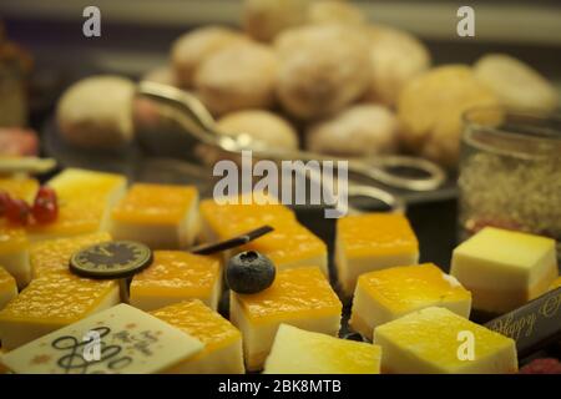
Give me a length estimate for the gold clock face decoration near (x=111, y=259). No need to be exact. Say it as you would aloud. Answer: three centimetres
From this vantage point, how far off is the yellow cake cube near (x=443, y=346)? No need to be exact. Say it as you would aloud. Answer: thirty-three centimetres
How long is the yellow cake cube near (x=443, y=346)? No need to be exact. Say it as you would aloud. Answer: four centimetres
The gold clock face decoration near (x=111, y=259) and the sugar-dusted pastry ball near (x=439, y=110): which of them is farther from the lens? Answer: the sugar-dusted pastry ball
Does a 4 centimetres opening suffice to grasp the blueberry near (x=249, y=272) across its width? Answer: yes
